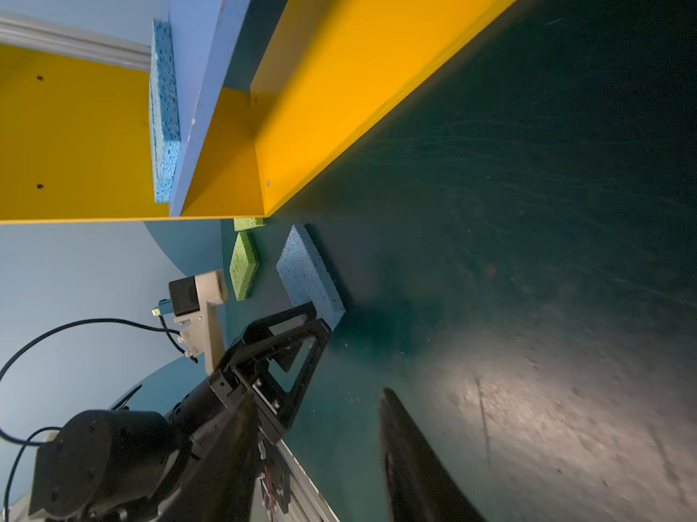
If the rule is 'grab the green sponge @ column 244, row 256 unless it is closer to the camera than the light blue sponge @ column 305, row 276', should the green sponge @ column 244, row 256 be grabbed?
Answer: yes
In a depth visualization where nearer surfaces are drawn brighter, which would appear darker, the green sponge @ column 244, row 256 or the light blue sponge @ column 305, row 276?
Answer: the green sponge
